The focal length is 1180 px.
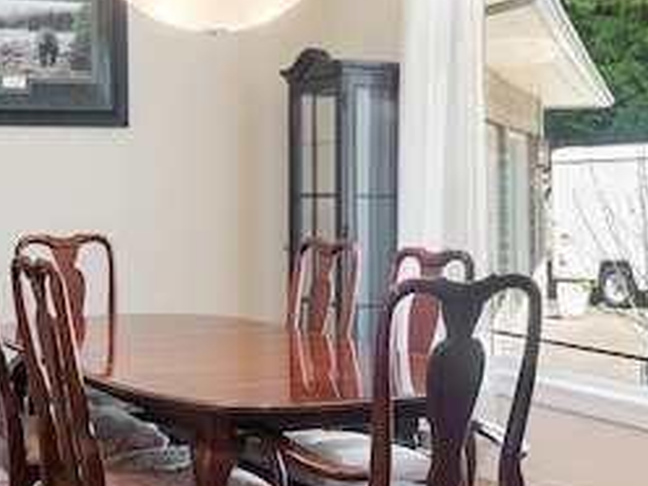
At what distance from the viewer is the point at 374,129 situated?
5.18 metres

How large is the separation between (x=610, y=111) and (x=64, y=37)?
2395mm

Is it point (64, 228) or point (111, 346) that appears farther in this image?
point (64, 228)

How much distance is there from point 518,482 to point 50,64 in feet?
11.1

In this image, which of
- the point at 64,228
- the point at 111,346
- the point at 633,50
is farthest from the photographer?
the point at 64,228

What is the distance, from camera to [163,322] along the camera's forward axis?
4.11 metres

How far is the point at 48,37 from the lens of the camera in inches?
204

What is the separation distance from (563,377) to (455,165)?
94 cm

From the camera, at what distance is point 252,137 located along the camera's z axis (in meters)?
5.74

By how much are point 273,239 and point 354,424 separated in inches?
124

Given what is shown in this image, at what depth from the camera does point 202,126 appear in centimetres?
561

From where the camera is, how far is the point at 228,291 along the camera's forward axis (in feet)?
18.7

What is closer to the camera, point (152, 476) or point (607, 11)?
point (152, 476)

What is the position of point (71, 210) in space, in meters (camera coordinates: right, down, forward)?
(-1.15, -0.15, 5.30)

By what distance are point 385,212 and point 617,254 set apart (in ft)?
3.56

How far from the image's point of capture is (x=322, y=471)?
2.48 meters

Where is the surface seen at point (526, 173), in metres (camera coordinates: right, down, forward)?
(0.83, -0.29, 4.92)

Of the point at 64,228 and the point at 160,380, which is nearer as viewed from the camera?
the point at 160,380

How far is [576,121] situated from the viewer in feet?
15.4

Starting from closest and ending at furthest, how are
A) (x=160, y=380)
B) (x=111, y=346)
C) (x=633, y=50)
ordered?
1. (x=160, y=380)
2. (x=111, y=346)
3. (x=633, y=50)

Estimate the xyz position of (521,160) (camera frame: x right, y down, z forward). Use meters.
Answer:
(0.81, -0.34, 4.93)

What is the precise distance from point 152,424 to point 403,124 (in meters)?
1.97

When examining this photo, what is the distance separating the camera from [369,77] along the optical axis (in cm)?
514
